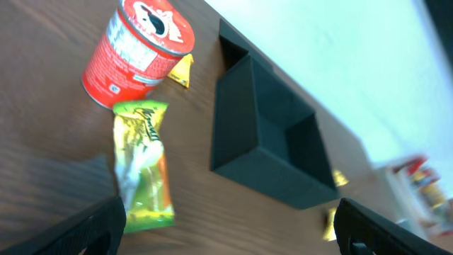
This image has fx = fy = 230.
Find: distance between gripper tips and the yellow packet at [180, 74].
About 26.3 cm
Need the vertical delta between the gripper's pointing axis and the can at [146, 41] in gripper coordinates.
5.4 cm up
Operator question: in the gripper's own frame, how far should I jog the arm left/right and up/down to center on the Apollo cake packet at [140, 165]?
7.6 cm left; 4.6 cm down
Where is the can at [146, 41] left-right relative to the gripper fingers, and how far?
6.2 cm left
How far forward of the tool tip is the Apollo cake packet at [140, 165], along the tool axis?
About 9.6 cm
